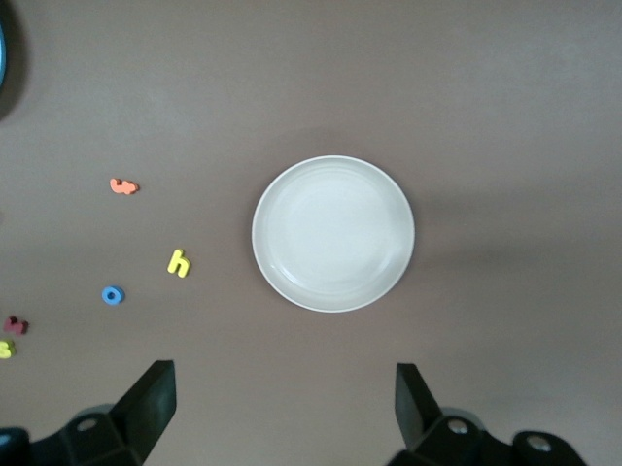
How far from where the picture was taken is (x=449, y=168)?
465mm

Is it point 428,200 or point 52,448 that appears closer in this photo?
point 52,448

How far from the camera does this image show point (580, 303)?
0.504m

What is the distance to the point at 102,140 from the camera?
0.461 meters

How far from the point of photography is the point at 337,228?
1.574 ft

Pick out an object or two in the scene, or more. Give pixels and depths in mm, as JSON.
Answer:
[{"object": "beige plate", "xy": [334, 233], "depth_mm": 482}]

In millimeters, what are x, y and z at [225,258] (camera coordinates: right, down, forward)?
(-115, 32, 496)

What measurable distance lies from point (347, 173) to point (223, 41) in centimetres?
21.1

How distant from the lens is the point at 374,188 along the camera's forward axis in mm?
462

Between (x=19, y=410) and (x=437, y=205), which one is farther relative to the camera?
(x=19, y=410)

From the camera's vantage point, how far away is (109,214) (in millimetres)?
483

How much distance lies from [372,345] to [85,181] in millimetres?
436

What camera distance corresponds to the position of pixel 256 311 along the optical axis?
0.513 m

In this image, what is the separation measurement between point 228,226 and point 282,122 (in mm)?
147

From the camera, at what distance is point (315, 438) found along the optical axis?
560 millimetres

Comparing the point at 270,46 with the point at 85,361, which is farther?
the point at 85,361

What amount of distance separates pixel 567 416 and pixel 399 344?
276 mm

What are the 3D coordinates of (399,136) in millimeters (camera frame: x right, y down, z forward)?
(105, -119, 457)
